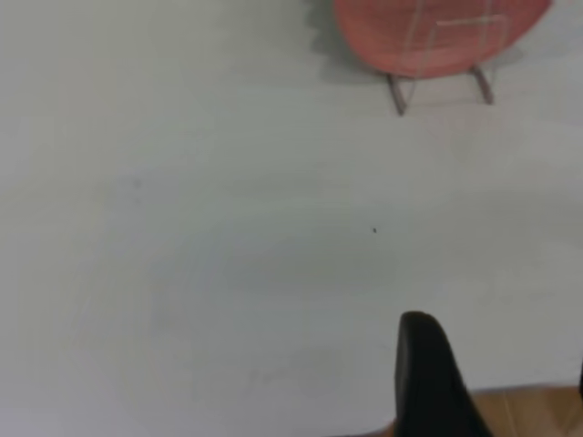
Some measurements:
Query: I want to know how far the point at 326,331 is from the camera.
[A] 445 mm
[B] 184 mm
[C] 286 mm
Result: A
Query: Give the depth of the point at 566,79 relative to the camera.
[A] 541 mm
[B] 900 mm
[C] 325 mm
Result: A
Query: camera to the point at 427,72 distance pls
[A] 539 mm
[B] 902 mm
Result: A
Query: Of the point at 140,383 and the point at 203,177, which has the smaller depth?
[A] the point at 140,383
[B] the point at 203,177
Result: A
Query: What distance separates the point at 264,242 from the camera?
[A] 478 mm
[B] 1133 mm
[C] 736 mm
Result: A
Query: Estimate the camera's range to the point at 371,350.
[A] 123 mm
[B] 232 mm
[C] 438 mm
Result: C
